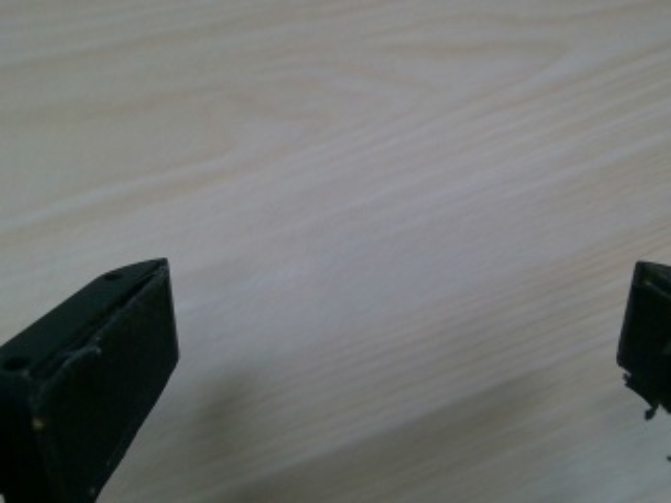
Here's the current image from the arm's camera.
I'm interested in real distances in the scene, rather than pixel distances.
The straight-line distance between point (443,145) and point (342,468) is 3.9 inches.
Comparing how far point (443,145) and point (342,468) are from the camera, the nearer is point (342,468).
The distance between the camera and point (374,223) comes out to 5.3 inches.
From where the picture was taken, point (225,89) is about 6.1 inches away.
